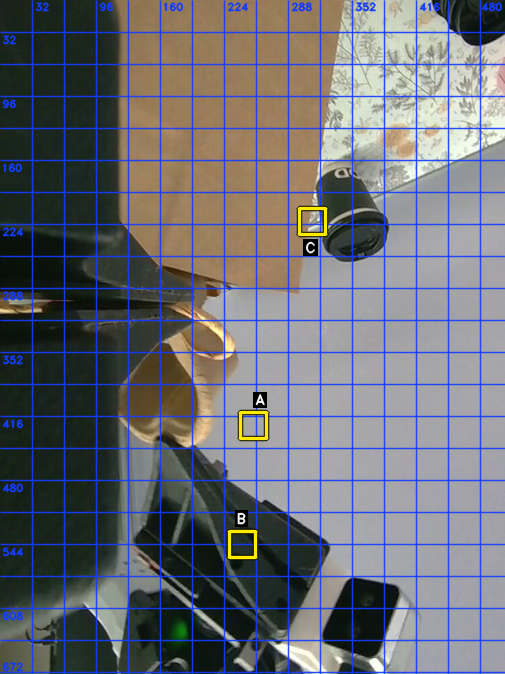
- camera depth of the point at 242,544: 10 inches.
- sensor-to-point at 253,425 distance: 31 inches.
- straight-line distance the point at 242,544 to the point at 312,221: 24 inches.
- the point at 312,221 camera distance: 30 inches.
